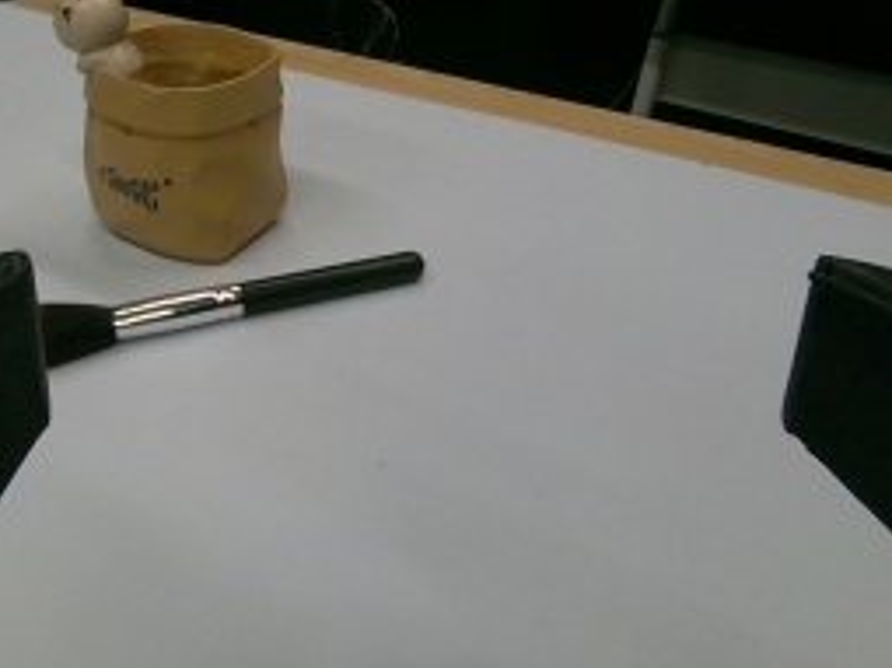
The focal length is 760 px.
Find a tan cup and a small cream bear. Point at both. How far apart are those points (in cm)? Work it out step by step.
Tan cup: at (183, 166), depth ≈ 28.3 cm
Small cream bear: at (92, 15), depth ≈ 27.4 cm
Gap across the image ≈ 6.2 cm
Depth gap = 28.3 − 27.4 = 0.9 cm
Straight-line distance = √(gap across the image² + depth gap²) = √(6.2² + 0.9²) = 6.3 cm
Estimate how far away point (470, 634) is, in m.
0.18
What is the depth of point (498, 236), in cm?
33.3
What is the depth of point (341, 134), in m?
0.42
